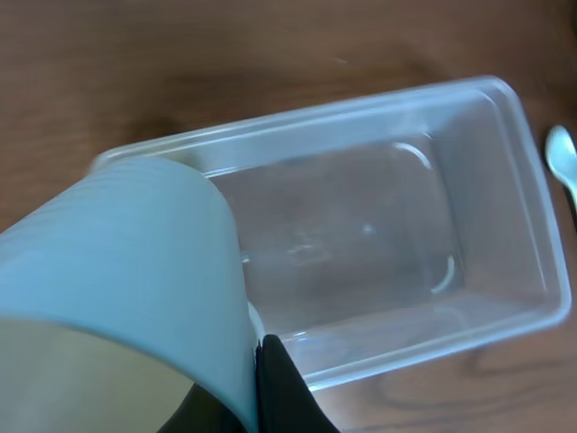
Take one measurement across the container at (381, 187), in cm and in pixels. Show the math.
Physical size ≈ 18.9 cm
Opposite edges: (305, 109), (364, 375)
Size in the image = √((364 − 305)² + (375 − 109)²) = 272 px
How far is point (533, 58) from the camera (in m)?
0.403
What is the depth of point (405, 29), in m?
0.393
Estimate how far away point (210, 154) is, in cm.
29.8
